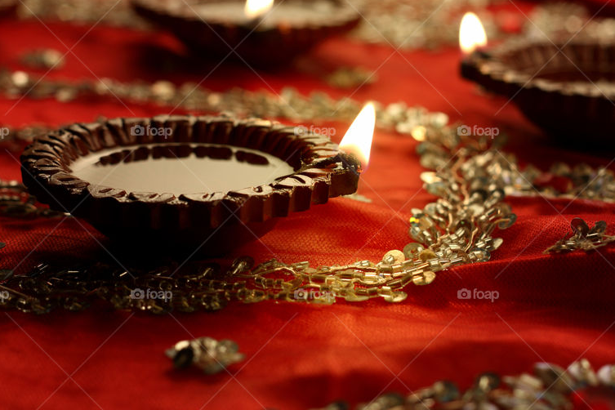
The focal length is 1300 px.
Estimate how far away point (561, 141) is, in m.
0.367
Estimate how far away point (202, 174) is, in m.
0.287
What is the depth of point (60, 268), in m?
0.280
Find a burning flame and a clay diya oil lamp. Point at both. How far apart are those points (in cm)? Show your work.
Burning flame: pixel (360, 135), depth ≈ 28.5 cm
Clay diya oil lamp: pixel (193, 176), depth ≈ 28.5 cm
Offset across the image ≈ 3.8 cm
Depth offset = 28.5 − 28.5 = 0.0 cm
Distance = √(offset across the image² + depth offset²) = √(3.8² + 0.0²) = 3.8 cm
